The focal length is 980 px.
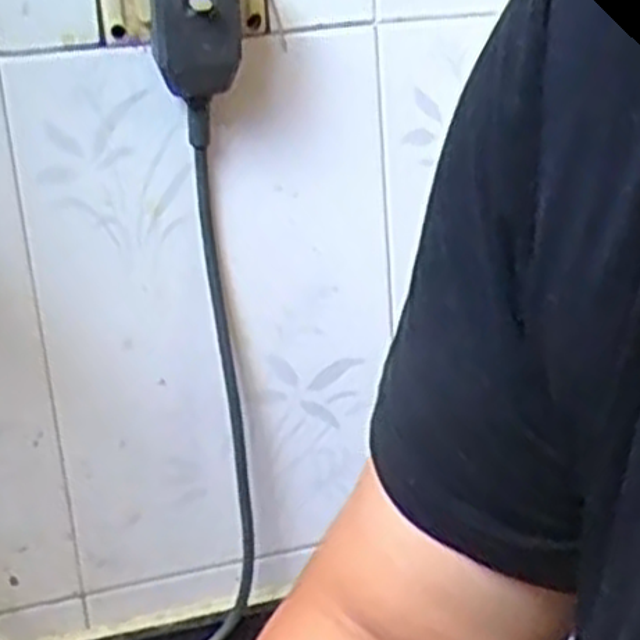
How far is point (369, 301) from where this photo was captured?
565 mm

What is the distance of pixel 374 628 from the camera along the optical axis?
350 millimetres

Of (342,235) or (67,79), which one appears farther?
(342,235)

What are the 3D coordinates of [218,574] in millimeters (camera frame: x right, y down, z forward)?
(-60, 151, 576)

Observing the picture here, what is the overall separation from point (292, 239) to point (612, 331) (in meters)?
0.310

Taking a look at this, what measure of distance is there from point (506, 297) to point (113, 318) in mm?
294

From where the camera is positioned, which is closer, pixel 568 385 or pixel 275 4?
pixel 568 385

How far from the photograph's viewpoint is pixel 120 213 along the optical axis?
1.682 ft

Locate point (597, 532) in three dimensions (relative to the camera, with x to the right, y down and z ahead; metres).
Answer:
(0.076, 0.058, 0.268)

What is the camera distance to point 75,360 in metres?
0.523

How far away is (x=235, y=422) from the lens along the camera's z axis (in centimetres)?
54.7

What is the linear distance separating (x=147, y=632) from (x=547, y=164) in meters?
0.403

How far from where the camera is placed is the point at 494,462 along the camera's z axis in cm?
30.0

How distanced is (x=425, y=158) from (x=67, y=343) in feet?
0.741

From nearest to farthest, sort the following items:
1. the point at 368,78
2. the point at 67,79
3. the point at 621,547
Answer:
1. the point at 621,547
2. the point at 67,79
3. the point at 368,78

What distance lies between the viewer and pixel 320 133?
1.756ft

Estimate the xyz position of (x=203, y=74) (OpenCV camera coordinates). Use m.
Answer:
(-0.057, -0.119, 0.478)

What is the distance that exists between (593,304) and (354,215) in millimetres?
308

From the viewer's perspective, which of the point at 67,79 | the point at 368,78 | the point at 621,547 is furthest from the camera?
the point at 368,78

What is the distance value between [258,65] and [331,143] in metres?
0.058

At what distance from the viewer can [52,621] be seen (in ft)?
1.812

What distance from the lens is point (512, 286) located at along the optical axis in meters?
0.276

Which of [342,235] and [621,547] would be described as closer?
[621,547]
